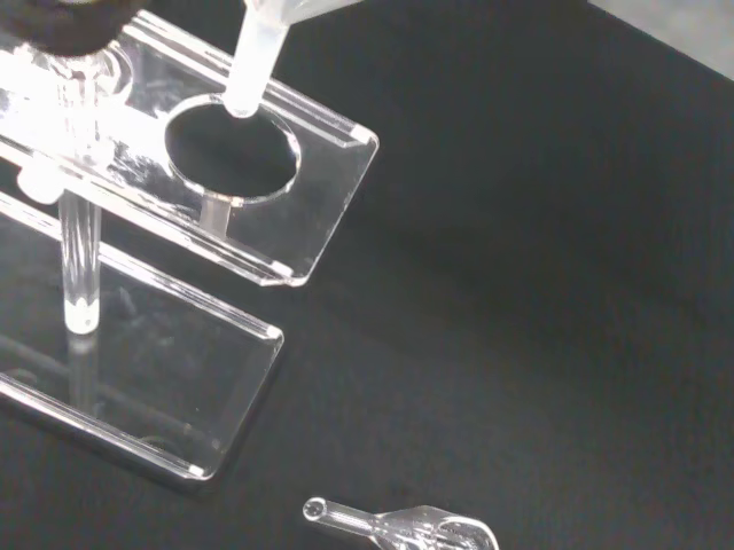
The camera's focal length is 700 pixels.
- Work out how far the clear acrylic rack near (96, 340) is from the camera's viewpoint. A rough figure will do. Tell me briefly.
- Roughly 372 mm.
